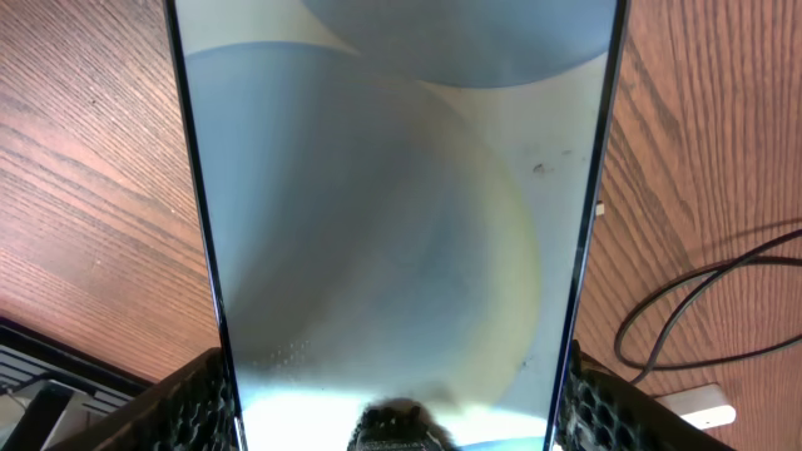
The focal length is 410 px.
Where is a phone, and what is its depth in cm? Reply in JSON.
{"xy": [396, 120], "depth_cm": 6.5}
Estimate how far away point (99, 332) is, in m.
0.34
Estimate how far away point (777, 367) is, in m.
0.41
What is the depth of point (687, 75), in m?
0.20
